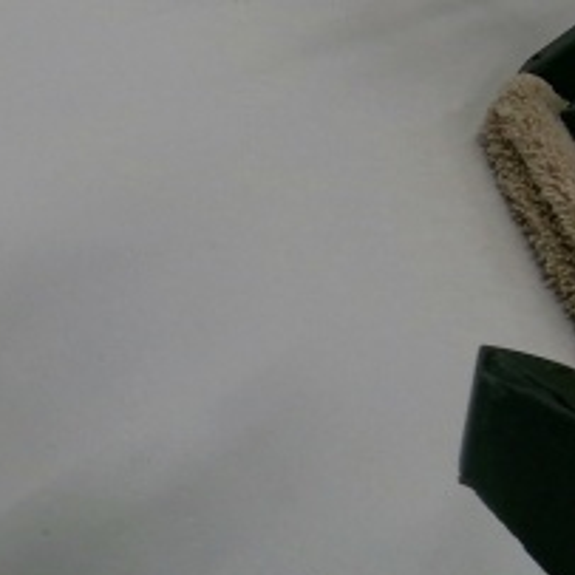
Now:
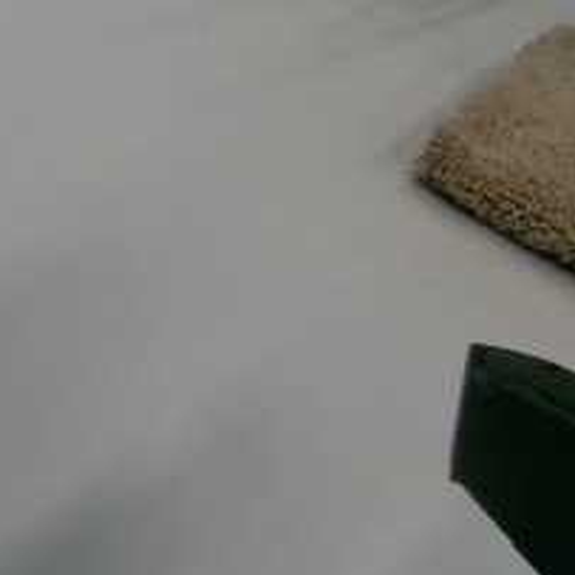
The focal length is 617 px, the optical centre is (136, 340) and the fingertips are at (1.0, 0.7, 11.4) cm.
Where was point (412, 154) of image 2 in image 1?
[479, 115]
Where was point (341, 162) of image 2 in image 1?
[403, 126]
